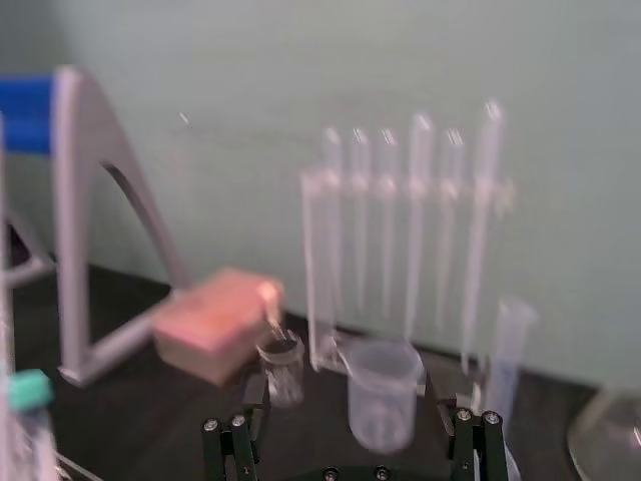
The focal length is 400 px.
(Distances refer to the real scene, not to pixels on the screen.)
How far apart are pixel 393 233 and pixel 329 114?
219 mm

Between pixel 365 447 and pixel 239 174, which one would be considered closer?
pixel 365 447

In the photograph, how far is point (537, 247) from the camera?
22.35 inches

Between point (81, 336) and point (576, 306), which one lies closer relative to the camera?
point (81, 336)

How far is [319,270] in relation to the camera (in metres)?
0.363

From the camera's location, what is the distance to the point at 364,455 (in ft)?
0.963

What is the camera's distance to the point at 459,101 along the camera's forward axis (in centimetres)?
54.5

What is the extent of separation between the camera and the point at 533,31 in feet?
1.570

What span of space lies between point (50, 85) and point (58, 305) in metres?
0.295

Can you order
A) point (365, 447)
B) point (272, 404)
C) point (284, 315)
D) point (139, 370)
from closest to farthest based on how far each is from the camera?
point (365, 447) < point (272, 404) < point (139, 370) < point (284, 315)

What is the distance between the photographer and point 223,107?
2.350 ft

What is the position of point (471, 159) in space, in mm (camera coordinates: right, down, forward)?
(212, -126, 567)

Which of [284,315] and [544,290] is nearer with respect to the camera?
[284,315]

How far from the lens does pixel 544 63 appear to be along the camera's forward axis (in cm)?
48.5

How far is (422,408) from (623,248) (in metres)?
0.391

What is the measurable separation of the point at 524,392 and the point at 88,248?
3.708 ft

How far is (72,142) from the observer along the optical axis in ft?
1.083

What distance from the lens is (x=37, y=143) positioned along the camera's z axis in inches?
14.02

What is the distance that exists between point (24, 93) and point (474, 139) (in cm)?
52.3

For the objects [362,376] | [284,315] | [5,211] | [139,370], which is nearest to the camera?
[362,376]

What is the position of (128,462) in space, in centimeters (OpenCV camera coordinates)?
(-14.8, 16.3, 29.5)

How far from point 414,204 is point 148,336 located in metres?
0.413

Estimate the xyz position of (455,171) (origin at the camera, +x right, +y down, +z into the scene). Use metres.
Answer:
(0.190, -0.109, 0.572)
